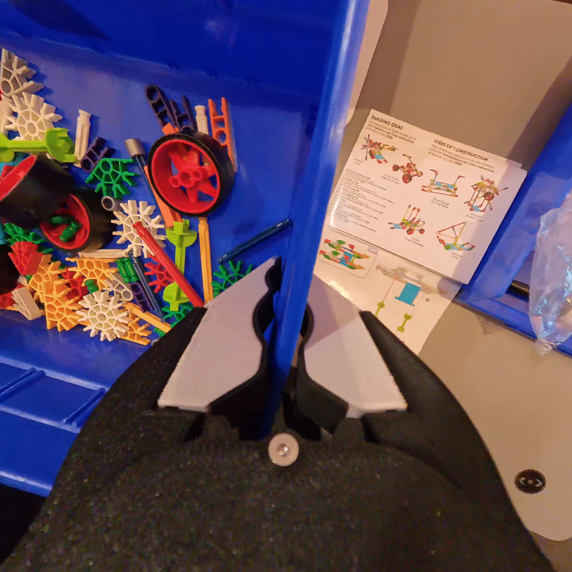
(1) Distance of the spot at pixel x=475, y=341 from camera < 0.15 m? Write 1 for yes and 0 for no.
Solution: 0
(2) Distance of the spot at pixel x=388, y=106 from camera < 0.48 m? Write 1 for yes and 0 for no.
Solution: 1
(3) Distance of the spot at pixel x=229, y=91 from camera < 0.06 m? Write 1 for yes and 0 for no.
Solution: 0
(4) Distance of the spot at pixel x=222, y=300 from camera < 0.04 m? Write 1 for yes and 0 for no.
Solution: 0
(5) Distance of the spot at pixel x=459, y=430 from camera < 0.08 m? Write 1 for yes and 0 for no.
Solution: 1
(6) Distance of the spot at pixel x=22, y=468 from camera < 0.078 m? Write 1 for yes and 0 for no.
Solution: 0
